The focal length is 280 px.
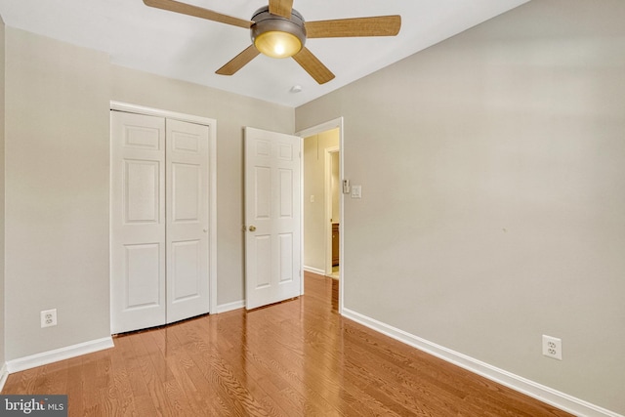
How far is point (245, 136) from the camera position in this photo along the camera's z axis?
10.6 ft

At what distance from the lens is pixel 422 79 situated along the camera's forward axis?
7.77ft

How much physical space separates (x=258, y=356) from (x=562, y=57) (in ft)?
9.49

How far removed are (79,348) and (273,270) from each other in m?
1.87

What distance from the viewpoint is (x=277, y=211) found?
3.46 m

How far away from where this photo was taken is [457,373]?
2.02 m

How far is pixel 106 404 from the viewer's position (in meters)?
1.68

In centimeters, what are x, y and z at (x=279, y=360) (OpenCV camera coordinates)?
(-25, 118, 217)

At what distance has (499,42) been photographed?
6.27ft

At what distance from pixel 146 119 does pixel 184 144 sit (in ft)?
1.26

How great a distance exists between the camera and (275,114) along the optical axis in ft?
11.9

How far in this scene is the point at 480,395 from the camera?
1.79 metres

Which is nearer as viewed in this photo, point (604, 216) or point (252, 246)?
point (604, 216)

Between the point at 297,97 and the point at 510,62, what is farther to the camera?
the point at 297,97

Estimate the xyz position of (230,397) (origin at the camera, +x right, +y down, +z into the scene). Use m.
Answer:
(-0.51, 1.19, 1.75)

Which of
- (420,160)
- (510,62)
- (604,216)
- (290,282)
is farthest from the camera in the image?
(290,282)

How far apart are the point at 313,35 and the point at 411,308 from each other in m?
2.22

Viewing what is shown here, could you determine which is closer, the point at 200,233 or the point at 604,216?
the point at 604,216

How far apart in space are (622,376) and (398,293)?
137 cm

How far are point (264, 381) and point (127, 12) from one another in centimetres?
268

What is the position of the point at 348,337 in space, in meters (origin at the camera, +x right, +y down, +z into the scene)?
(0.33, 1.19, 2.57)

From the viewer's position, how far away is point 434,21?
6.51ft

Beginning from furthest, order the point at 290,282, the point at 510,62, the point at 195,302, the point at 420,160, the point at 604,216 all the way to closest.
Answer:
the point at 290,282
the point at 195,302
the point at 420,160
the point at 510,62
the point at 604,216
